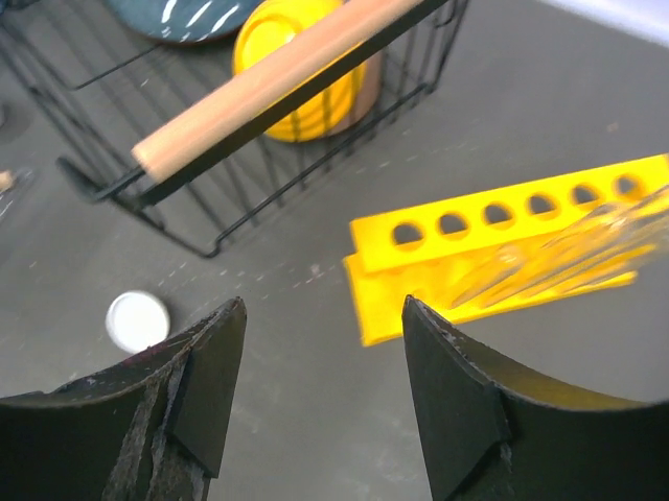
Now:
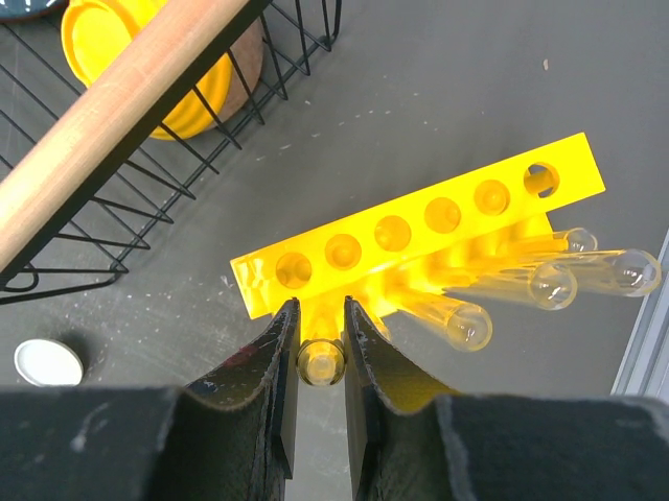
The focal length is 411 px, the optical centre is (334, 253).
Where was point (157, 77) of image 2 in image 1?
[373, 19]
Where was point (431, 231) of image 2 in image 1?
[532, 217]
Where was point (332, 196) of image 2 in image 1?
hidden
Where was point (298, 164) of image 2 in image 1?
[393, 179]
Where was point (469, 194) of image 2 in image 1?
[566, 191]
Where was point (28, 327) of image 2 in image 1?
[123, 287]
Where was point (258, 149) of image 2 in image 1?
[360, 163]
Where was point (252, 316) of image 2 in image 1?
[368, 270]
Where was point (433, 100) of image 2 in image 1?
[514, 143]
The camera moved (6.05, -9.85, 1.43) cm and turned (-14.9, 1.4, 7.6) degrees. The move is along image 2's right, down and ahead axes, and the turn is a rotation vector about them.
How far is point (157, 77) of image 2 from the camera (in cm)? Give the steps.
Match in image 1: (373, 19)
Lens distortion: small
Corrected for the turn = (373, 19) rotated by (14.9, -1.4, -7.6) degrees = (324, -154)
Disparity in y = -154 - 77 = -231 px
Pixels from centre = -154 - 253 = -407 px
Depth = (focal length * move down - pixels from centre * move ahead) / disparity = (411 * (-9.85) - (-407) * 1.43) / (-231) = (-4048.35 - (-582.01)) / (-231) = -3466.34 / (-231) = 15.0 cm
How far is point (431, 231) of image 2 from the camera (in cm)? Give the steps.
Match in image 1: (532, 217)
Lens distortion: small
Corrected for the turn = (532, 217) rotated by (14.9, -1.4, -7.6) degrees = (518, 78)
Disparity in y = 78 - 231 = -153 px
Pixels from centre = 78 - 253 = -175 px
Depth = (focal length * move down - pixels from centre * move ahead) / disparity = (411 * (-9.85) - (-175) * 1.43) / (-153) = (-4048.35 - (-250.25)) / (-153) = -3798.1 / (-153) = 24.8 cm
